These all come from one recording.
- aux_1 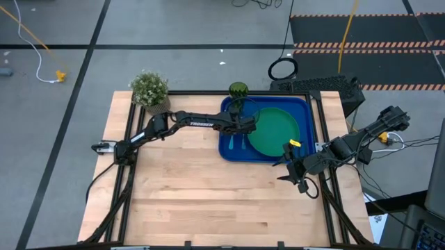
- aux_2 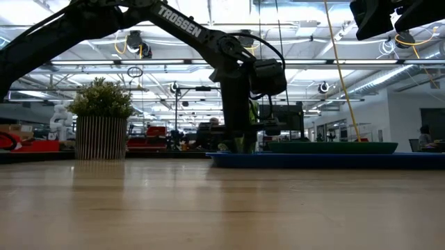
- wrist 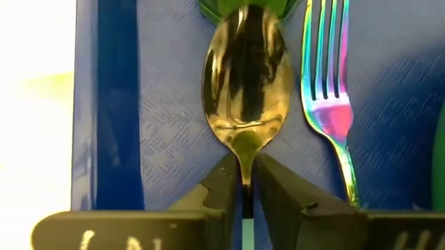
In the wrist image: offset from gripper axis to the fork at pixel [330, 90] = 4.0 centimetres right, 3.5 centimetres up
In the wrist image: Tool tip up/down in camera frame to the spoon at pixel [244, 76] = up
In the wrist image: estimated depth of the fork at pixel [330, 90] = 10.7 centimetres
